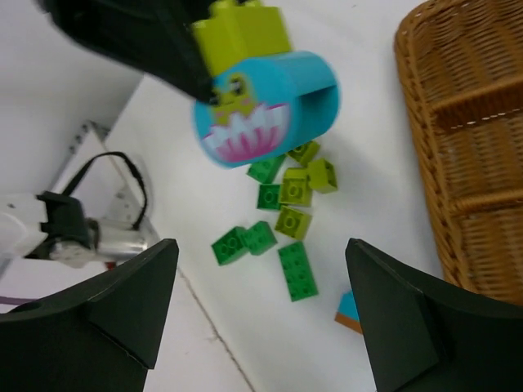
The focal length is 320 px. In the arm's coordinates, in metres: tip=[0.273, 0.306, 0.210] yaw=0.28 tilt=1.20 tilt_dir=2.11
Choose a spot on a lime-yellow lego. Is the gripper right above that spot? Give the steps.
Lime-yellow lego: at (241, 33)
Spot straight below the gripper: (380, 268)
Offset right in the image ≈ 0.020 m, after correcting for the viewing angle (in raw pixels, the point is left of the landing spot)
Offset up in the image ≈ 0.076 m
Image right, in the arm's axes = (cos(yaw), sin(yaw)) = (cos(0.28), sin(0.28)) = (0.961, 0.276)
Image up, in the arm's axes = (-sin(yaw), cos(yaw)) = (-0.276, 0.961)
Move = offset right × image right + offset up × image up = 0.020 × (0.961, 0.276) + 0.076 × (-0.276, 0.961) = (-0.002, 0.079) m
Goal = tip + move = (0.273, 0.306) + (-0.002, 0.079) = (0.271, 0.385) m
Length of the move = √((-0.002)² + 0.079²) = 0.079 m
Lined up (within 0.02 m)? 0.079 ≥ 0.02, so no
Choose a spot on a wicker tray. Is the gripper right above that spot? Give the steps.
Wicker tray: at (474, 122)
Spot straight below the gripper: (380, 268)
Offset right in the image ≈ 0.102 m
Offset up in the image ≈ 0.128 m
Image right, in the arm's axes = (cos(yaw), sin(yaw)) = (cos(0.28), sin(0.28)) = (0.961, 0.276)
Image up, in the arm's axes = (-sin(yaw), cos(yaw)) = (-0.276, 0.961)
Move = offset right × image right + offset up × image up = 0.102 × (0.961, 0.276) + 0.128 × (-0.276, 0.961) = (0.063, 0.151) m
Goal = tip + move = (0.273, 0.306) + (0.063, 0.151) = (0.336, 0.457) m
Length of the move = √(0.063² + 0.151²) = 0.164 m
Lined up (within 0.02 m)? 0.164 ≥ 0.02, so no
